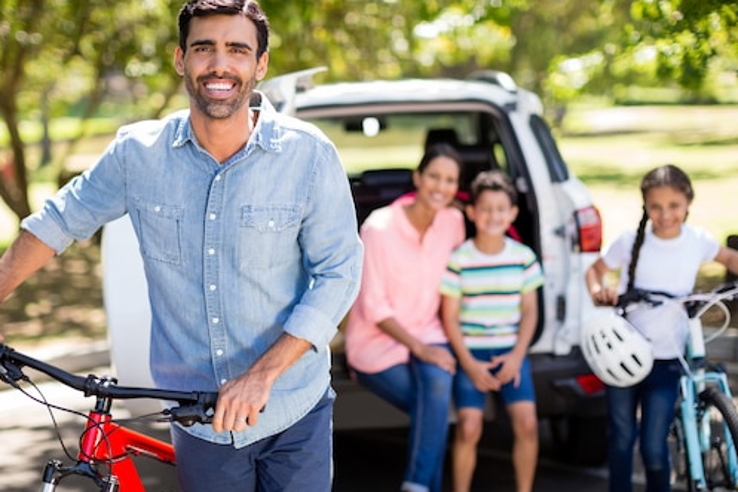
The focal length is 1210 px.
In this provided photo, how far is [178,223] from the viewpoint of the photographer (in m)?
2.90

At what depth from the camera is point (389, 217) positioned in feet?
17.4

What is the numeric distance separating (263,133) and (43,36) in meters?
10.7

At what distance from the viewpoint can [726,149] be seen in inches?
1004

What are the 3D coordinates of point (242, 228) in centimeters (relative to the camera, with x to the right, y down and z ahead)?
(-30, -4, 285)

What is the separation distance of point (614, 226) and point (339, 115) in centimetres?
976

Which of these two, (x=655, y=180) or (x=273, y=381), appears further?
(x=655, y=180)

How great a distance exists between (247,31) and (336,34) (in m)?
13.0

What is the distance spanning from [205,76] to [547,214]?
3044mm

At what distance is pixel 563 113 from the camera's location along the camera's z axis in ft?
108

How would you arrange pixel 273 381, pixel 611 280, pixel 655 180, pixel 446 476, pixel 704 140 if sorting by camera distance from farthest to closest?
pixel 704 140
pixel 611 280
pixel 446 476
pixel 655 180
pixel 273 381

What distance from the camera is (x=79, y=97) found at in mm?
40604

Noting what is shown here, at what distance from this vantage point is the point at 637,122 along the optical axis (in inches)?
1682

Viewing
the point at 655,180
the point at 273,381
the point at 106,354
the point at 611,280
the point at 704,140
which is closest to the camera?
the point at 273,381

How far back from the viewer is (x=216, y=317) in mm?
2885

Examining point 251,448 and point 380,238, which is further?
point 380,238

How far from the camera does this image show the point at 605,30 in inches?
1158

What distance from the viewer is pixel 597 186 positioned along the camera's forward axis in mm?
20272

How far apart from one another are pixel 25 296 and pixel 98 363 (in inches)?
109

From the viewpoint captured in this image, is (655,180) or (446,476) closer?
(655,180)

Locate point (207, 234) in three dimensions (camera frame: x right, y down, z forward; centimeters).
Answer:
(-38, -3, 285)

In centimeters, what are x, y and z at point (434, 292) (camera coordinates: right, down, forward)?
(28, 20, 526)

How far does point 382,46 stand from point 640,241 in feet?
42.3
